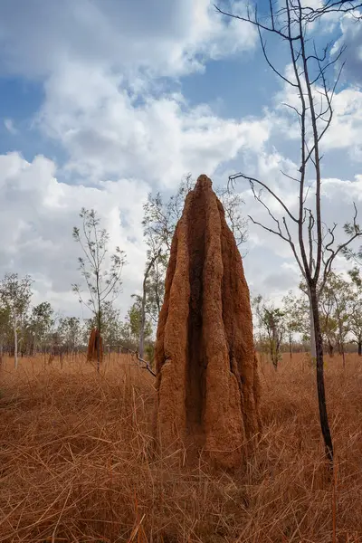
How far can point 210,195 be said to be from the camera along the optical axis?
4.45 meters

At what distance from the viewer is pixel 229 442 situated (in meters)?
3.32

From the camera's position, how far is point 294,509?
2354 mm

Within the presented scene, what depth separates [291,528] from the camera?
2.11 meters

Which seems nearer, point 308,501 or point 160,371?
point 308,501

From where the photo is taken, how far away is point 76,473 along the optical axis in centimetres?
246

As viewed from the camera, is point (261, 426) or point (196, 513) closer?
point (196, 513)

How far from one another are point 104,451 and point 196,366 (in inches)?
42.0

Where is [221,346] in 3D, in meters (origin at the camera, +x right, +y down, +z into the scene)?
(0.34, 0.64, 3.55)

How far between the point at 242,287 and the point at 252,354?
656mm

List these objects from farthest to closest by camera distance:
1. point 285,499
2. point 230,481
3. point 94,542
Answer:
1. point 230,481
2. point 285,499
3. point 94,542

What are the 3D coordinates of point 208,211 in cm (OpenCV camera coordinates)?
(29, -63, 431)

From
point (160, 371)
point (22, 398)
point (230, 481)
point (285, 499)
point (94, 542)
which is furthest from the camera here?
point (22, 398)

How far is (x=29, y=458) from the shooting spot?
3572 mm

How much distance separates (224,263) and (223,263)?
10mm

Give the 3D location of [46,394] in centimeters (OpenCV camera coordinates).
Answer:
(-191, 174, 589)

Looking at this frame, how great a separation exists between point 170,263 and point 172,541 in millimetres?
2577

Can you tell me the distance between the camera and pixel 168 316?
374 centimetres

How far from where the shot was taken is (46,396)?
5.85 metres

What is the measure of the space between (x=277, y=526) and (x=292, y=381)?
6.17 metres

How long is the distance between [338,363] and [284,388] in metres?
8.87

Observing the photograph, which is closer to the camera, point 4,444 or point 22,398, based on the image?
point 4,444

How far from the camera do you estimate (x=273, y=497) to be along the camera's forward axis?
249 centimetres
